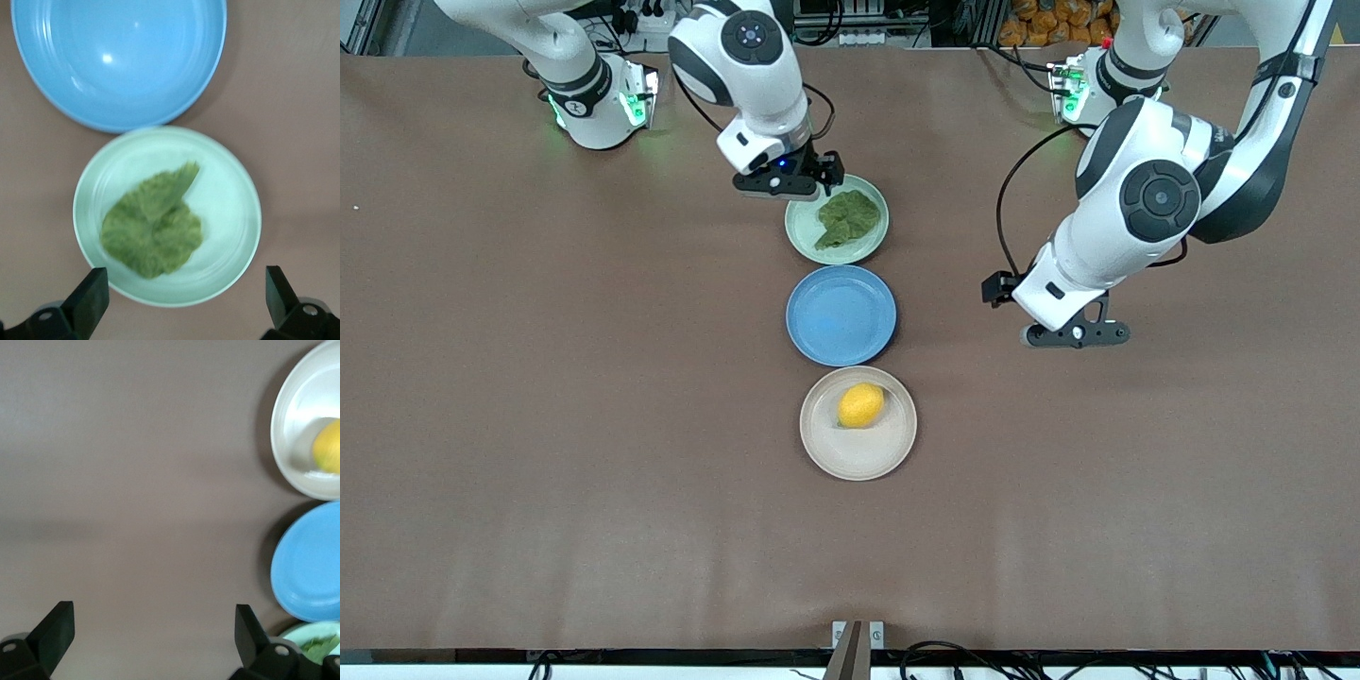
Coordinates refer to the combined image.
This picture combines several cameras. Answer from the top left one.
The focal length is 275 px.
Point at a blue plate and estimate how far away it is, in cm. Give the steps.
Location: (118, 57)
Endpoints: (25, 67), (216, 67)
Apparent size = 216 - 25 = 191 px
Actual size ≈ 17.6 cm
Depth = focal length · actual size / apparent size = 275 · 17.6 / 191 = 25.3 cm
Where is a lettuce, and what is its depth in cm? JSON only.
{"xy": [154, 227], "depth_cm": 29.3}
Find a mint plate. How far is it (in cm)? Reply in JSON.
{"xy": [225, 212], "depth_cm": 29.4}
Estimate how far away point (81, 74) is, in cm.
27.6
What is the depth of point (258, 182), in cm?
29.9
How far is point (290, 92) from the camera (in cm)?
27.9
